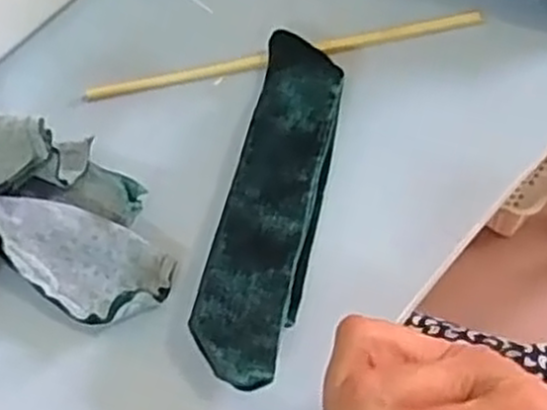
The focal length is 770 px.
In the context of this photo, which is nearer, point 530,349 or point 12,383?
point 12,383

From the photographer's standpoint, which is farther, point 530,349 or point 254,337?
point 530,349

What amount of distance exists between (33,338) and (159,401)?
7.0 cm

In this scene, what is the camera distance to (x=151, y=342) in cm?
36.7

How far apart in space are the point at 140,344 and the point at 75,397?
0.037m

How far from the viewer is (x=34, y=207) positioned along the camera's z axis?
15.33 inches

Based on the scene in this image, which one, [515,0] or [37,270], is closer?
[37,270]

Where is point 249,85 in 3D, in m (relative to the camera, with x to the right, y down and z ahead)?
(-0.013, -0.068, 0.436)

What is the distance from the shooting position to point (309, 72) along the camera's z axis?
41.3 cm

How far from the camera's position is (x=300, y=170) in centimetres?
38.7

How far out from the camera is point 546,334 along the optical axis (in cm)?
107.3

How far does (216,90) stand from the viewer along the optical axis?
0.439 metres

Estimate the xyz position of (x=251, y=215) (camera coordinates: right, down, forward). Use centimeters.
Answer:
(-1.0, 0.5, 37.3)

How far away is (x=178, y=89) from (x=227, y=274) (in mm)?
132

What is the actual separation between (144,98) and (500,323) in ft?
2.560

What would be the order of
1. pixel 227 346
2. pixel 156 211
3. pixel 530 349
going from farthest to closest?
pixel 530 349 → pixel 156 211 → pixel 227 346

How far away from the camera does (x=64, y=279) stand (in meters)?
0.377

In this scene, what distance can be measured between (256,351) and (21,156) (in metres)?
0.138

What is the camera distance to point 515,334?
3.518ft

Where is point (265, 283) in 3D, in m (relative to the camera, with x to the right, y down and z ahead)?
(-0.004, 0.036, 0.357)

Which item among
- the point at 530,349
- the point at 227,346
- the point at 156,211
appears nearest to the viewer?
the point at 227,346

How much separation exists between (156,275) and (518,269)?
2.645 feet

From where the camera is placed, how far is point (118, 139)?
0.423 m
